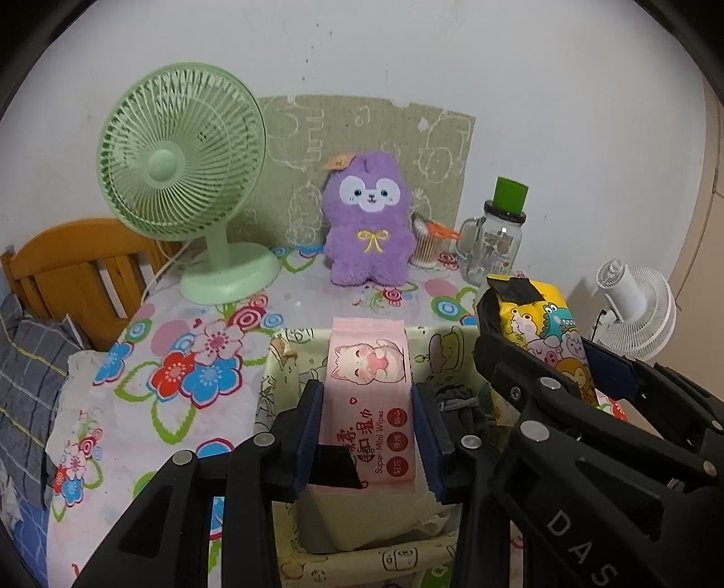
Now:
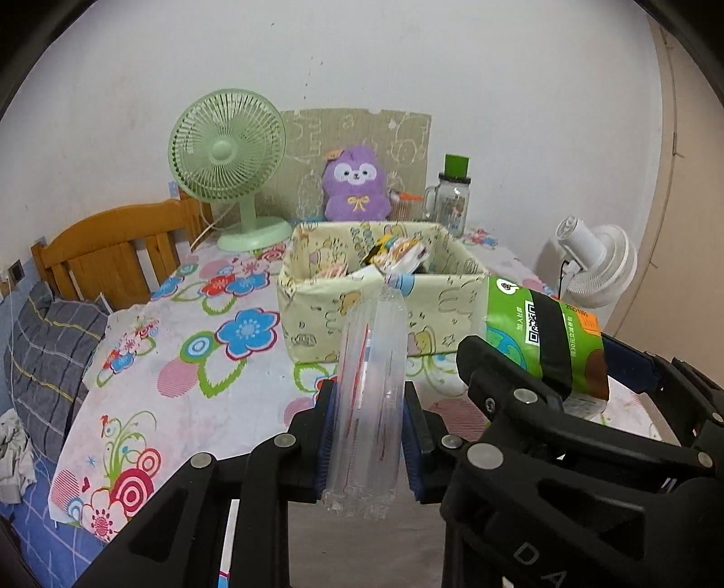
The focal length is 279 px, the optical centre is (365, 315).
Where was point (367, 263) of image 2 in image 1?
hidden
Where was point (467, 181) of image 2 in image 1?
[521, 220]
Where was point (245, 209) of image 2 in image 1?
[214, 241]
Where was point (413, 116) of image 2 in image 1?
[451, 116]
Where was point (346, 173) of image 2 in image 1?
[358, 193]
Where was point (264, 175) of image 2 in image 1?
[231, 200]
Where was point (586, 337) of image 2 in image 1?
moved
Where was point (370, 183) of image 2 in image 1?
[391, 210]
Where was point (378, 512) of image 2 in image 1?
out of view
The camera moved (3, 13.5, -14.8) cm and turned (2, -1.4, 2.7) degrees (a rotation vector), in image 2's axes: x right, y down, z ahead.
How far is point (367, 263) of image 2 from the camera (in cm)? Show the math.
Same point in image 1: hidden, so can't triangulate
Estimated depth ≈ 33.4 cm
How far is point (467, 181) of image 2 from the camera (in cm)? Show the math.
Same point in image 1: (521, 220)
Lens distortion: too large to triangulate
Estimated depth ≈ 51.2 cm
